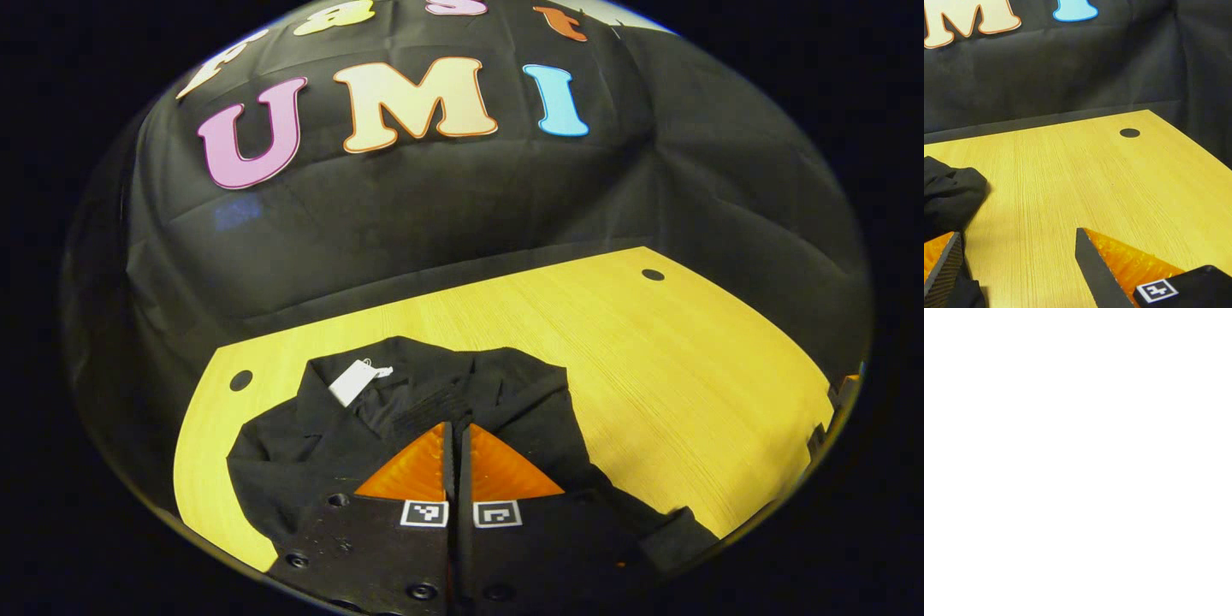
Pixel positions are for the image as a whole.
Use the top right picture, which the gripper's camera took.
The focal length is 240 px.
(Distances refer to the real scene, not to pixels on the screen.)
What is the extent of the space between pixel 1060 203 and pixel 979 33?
0.689 meters

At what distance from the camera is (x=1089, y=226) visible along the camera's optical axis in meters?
0.345

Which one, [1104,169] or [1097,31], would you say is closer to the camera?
[1104,169]

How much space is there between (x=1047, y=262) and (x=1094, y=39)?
2.639 feet

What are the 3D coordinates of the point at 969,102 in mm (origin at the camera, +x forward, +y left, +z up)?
(790, 382, 214)

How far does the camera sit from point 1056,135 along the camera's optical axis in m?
0.653

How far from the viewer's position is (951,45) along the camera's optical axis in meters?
0.674

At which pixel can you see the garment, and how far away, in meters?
[941,195], 0.387 meters

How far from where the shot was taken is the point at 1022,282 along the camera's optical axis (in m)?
0.251

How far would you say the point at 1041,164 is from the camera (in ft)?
1.694

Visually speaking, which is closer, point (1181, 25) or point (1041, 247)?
point (1041, 247)

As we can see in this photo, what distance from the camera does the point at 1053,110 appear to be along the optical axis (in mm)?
884

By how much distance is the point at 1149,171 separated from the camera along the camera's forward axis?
18.63 inches

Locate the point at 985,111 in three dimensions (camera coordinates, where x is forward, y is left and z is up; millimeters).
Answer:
(824, 330, 176)

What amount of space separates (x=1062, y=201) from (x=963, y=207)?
0.561 feet

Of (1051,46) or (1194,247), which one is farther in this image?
(1051,46)

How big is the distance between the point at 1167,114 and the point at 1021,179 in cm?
78.2

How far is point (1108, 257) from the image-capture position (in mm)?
115
